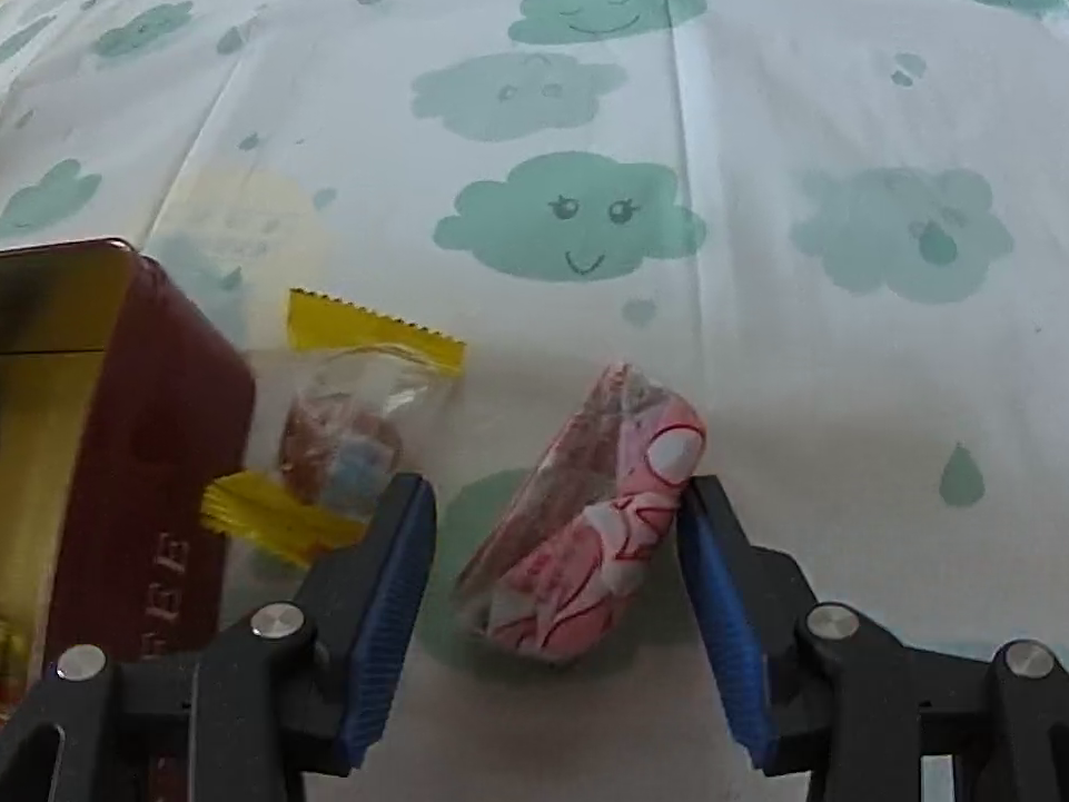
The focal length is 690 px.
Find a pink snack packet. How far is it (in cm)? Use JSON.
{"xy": [550, 582], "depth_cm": 9.9}
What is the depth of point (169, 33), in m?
0.274
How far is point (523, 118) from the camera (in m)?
0.201
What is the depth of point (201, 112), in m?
0.229
